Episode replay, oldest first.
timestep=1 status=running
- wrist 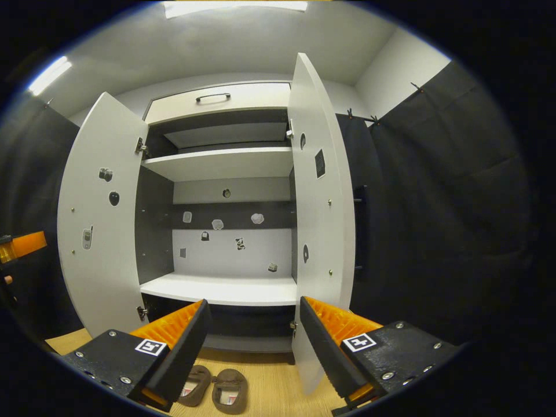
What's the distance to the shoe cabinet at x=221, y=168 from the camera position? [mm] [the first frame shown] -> The shoe cabinet at x=221, y=168 sits about 668 mm away.
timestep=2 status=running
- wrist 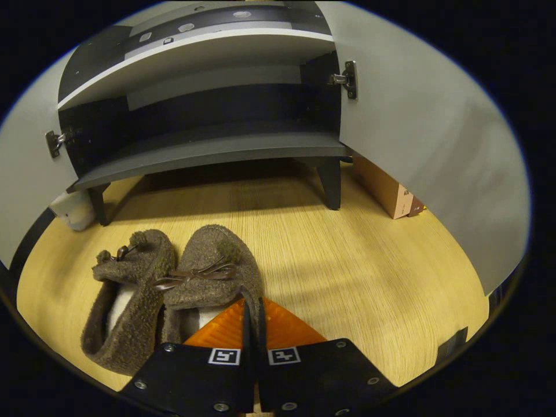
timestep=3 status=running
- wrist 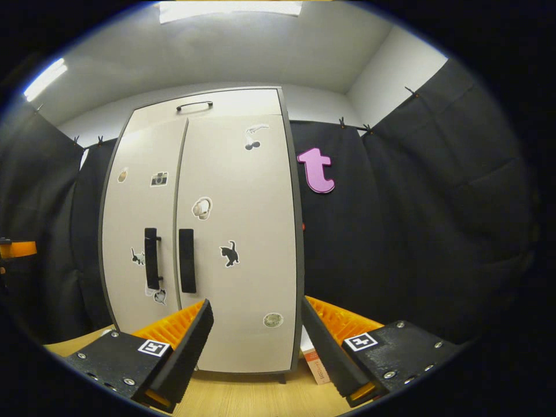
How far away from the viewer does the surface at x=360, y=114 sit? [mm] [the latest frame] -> Around 1997 mm.
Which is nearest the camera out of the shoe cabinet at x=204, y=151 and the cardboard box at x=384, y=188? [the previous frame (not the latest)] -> The shoe cabinet is nearer.
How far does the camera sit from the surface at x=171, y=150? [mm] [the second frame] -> Estimated at 253 mm.
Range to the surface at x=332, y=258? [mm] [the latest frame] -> 902 mm from the camera.
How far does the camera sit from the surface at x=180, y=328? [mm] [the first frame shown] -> Depth: 85 mm.
